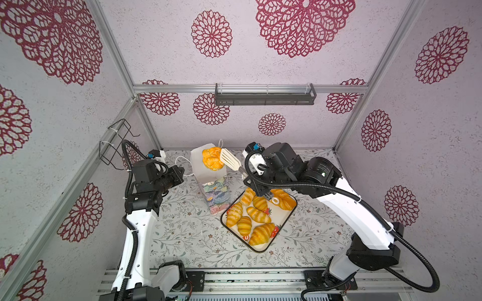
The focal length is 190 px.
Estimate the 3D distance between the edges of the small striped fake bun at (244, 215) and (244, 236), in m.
0.092
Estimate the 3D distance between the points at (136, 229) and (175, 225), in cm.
48.2
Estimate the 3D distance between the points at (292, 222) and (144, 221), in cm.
68.7
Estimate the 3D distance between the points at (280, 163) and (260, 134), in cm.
80.2
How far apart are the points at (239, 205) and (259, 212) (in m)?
0.106
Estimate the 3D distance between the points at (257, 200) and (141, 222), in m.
0.587
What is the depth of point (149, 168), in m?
0.554
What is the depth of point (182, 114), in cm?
108.0
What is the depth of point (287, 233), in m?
0.888
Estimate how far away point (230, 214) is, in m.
0.895
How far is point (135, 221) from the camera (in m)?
0.467
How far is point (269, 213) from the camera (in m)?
0.943
